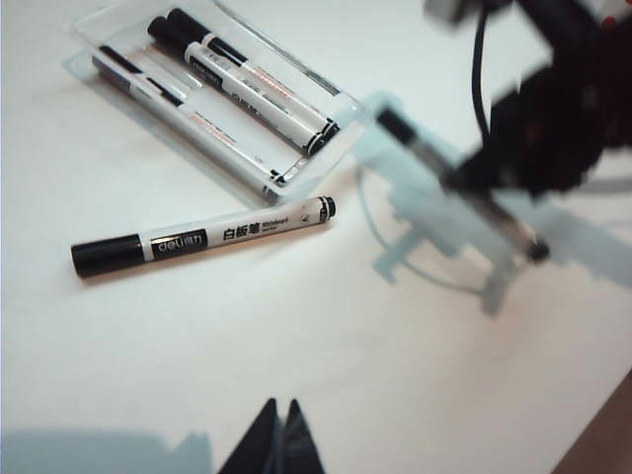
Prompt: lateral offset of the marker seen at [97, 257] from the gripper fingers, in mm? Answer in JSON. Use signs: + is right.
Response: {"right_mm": -102}

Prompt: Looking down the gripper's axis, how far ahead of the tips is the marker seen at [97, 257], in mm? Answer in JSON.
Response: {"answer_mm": 121}

